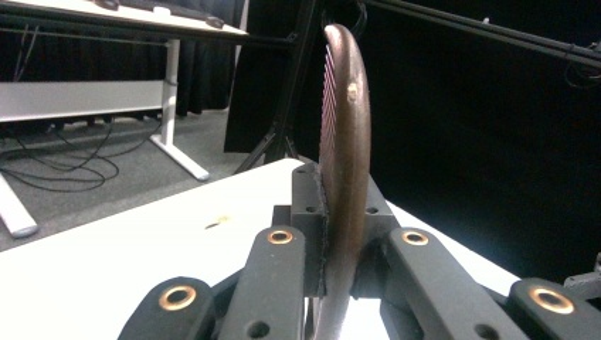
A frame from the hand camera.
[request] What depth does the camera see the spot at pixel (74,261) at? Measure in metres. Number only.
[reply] 0.296
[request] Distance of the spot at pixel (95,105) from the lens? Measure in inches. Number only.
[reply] 54.5
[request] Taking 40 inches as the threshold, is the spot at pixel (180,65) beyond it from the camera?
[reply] yes
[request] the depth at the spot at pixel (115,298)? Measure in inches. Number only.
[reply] 10.1
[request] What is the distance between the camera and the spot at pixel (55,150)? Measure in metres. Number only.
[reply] 1.453
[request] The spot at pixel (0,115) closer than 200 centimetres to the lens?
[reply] yes
